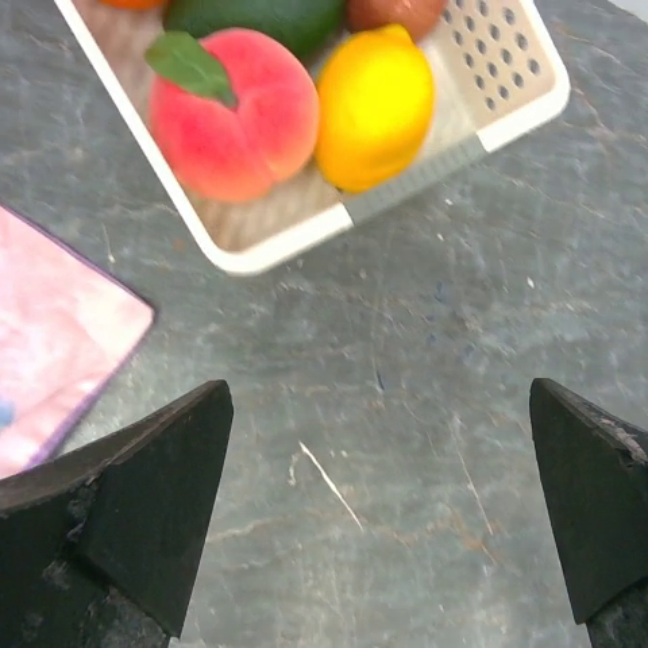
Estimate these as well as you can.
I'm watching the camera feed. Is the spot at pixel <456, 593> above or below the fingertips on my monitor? The spot at pixel <456, 593> appears below the fingertips in the photo.
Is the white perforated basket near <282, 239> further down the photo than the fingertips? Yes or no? No.
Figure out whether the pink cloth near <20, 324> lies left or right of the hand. I'm going with left.
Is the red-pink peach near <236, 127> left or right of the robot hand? Left, I think.
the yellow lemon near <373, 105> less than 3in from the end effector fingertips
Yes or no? No.
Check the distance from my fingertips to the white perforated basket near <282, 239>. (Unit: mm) Approximately 110mm.
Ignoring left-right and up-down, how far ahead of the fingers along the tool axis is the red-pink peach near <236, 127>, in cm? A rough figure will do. 14cm or so.
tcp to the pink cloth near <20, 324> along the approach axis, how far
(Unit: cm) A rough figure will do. 9cm more.
